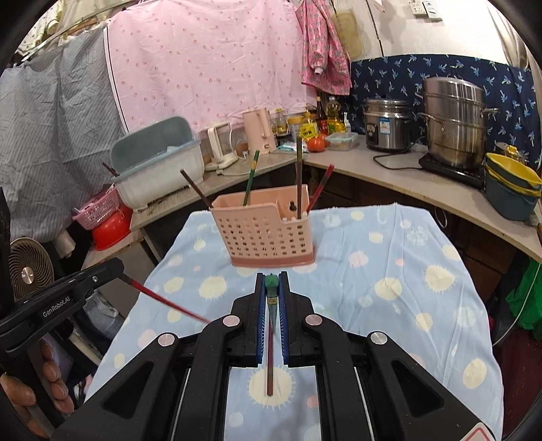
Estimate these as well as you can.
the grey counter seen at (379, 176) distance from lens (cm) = 65
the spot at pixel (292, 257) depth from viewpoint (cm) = 42
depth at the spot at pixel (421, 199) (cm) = 51
